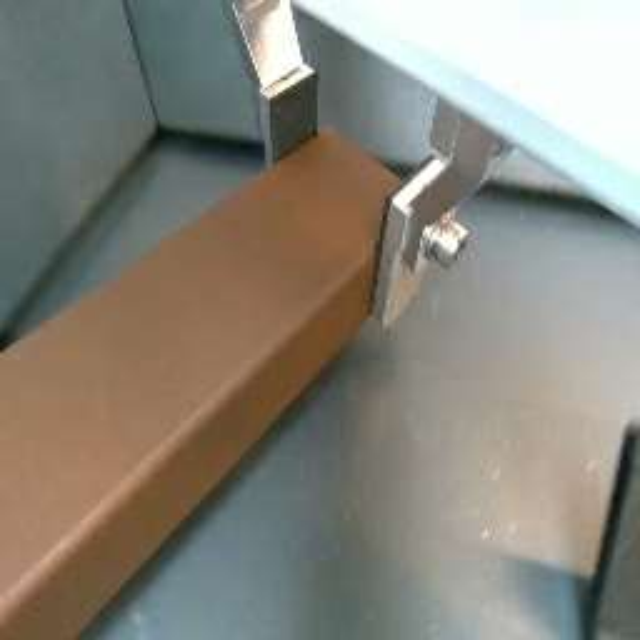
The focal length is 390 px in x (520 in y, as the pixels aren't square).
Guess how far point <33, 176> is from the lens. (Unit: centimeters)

16.9

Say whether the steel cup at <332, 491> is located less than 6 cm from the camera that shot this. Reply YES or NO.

Not visible.

